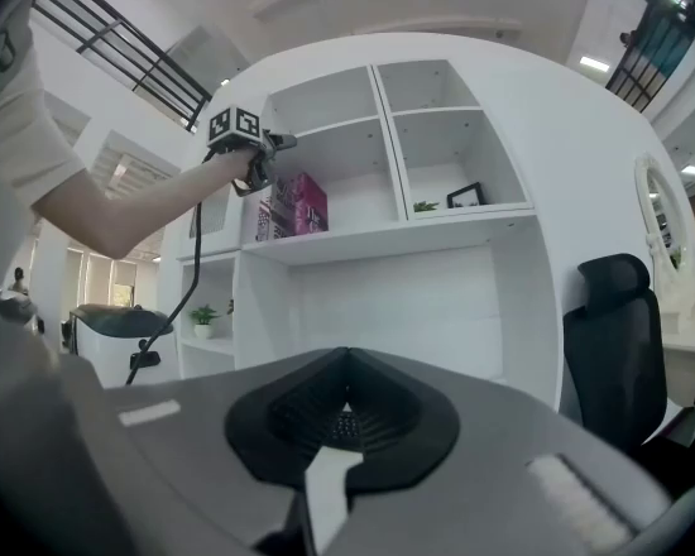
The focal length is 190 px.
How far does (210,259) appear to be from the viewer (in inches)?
18.41

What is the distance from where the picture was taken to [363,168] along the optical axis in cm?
59.7

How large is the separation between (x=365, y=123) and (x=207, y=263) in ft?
1.97

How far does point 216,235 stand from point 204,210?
14.1cm

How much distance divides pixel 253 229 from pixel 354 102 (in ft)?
2.10

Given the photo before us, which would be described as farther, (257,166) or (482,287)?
(482,287)

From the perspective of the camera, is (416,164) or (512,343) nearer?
(512,343)

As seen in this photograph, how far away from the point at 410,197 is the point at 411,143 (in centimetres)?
28.0

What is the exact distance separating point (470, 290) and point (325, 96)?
0.87 meters

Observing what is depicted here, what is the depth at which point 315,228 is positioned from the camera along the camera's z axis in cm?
54.9

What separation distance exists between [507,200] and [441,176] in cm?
27.4

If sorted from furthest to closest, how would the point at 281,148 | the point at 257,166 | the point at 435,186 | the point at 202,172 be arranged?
the point at 435,186 > the point at 281,148 > the point at 257,166 > the point at 202,172

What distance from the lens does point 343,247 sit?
47.0cm

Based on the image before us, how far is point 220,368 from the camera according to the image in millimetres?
599

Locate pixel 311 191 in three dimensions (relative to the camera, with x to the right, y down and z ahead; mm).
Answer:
(-112, -266, 545)

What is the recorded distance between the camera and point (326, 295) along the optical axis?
635 mm

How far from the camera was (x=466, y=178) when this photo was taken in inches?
21.01

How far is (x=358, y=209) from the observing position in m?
0.63

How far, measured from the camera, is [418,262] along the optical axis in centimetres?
56.7

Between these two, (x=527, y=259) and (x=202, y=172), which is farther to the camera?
(x=527, y=259)

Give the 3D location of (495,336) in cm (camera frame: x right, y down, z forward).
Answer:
(44.7, 18.9, 48.7)

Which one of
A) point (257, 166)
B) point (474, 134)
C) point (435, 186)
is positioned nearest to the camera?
point (257, 166)

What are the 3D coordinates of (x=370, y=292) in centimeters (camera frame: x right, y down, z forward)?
(7.3, 4.6, 59.8)
